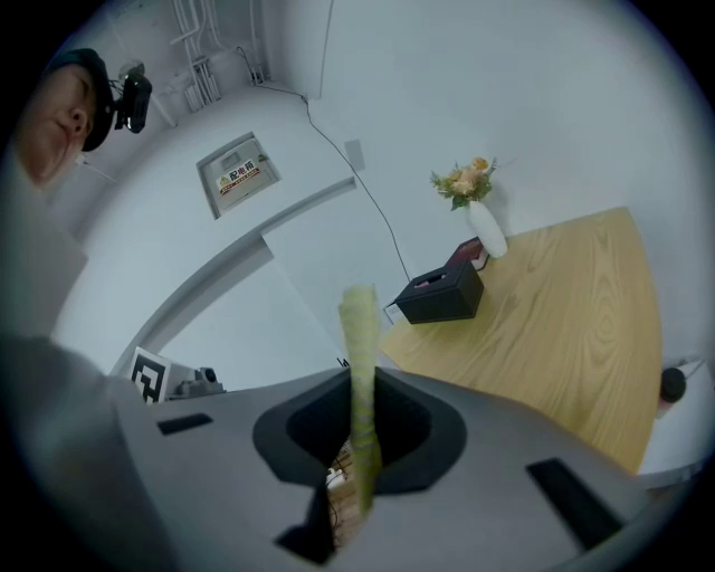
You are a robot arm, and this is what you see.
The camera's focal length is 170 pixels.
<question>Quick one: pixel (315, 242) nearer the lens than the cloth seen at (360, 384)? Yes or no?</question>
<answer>no</answer>
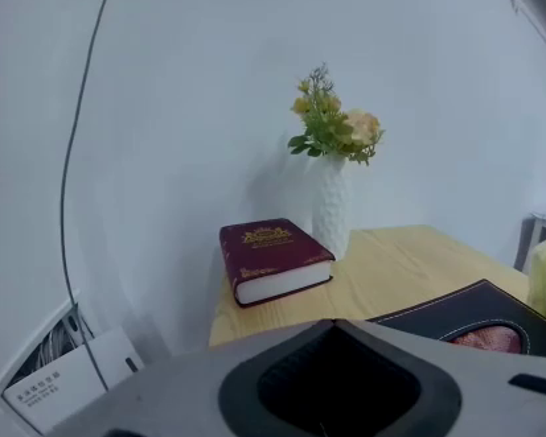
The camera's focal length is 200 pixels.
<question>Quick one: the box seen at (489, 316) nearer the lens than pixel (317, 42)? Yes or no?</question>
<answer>yes</answer>
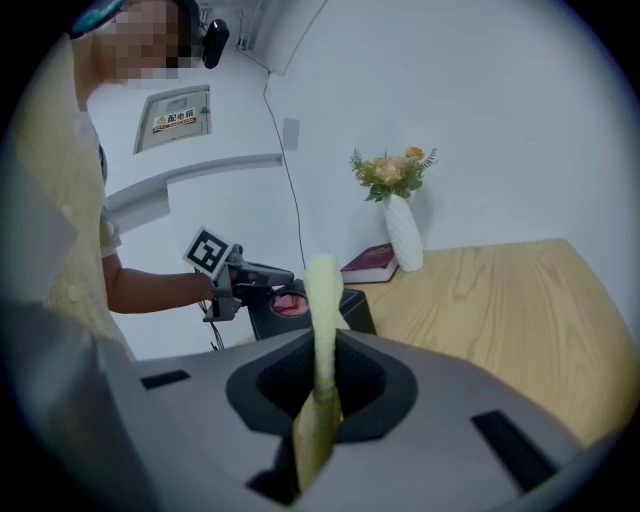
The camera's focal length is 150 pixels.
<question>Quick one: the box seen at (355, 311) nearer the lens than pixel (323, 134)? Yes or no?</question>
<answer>yes</answer>
